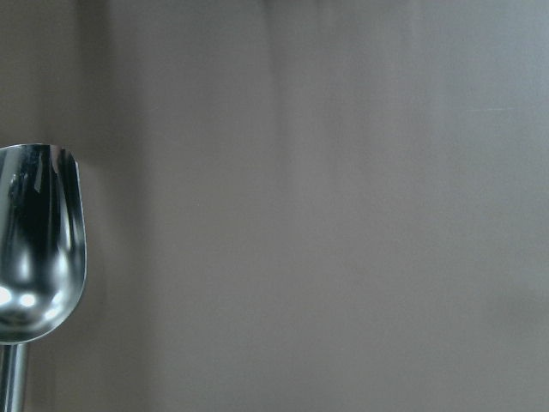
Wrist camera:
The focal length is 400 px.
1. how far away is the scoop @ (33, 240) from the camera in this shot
29.6 cm
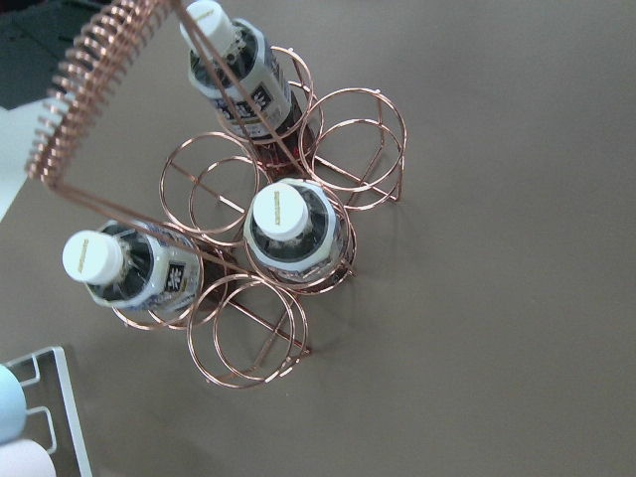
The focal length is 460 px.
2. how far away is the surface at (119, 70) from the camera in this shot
23.9 cm
